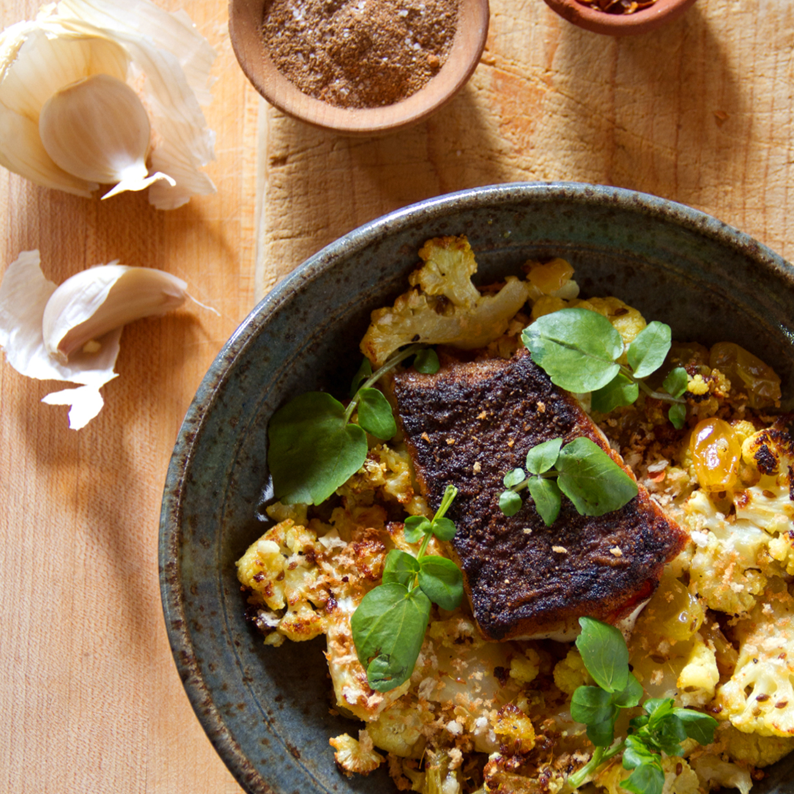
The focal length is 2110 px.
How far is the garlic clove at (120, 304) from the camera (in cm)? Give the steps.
Edge pixels: (45, 347), (184, 281)
Actual size ≈ 5.4 cm
Apparent size = √((184 − 45)² + (347 − 281)²) = 154 px
Distance from the camera = focal length × actual size ÷ apparent size = 2110 × 5.4 ÷ 154 = 74.0 cm
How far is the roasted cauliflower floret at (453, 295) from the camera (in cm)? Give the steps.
Edge pixels: (466, 237), (372, 364)
Actual size ≈ 5.2 cm
Apparent size = √((466 − 372)² + (364 − 237)²) = 158 px
Distance from the camera = focal length × actual size ÷ apparent size = 2110 × 5.2 ÷ 158 = 69.4 cm
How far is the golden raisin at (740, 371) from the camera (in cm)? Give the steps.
Edge pixels: (717, 343), (779, 407)
Actual size ≈ 3.0 cm
Apparent size = √((779 − 717)² + (407 − 343)²) = 89 px
Distance from the camera = focal length × actual size ÷ apparent size = 2110 × 3.0 ÷ 89 = 71.1 cm
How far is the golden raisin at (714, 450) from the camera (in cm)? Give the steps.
Edge pixels: (715, 417), (715, 492)
Actual size ≈ 2.5 cm
Apparent size = 492 − 417 = 75 px
Distance from the camera = focal length × actual size ÷ apparent size = 2110 × 2.5 ÷ 75 = 70.3 cm
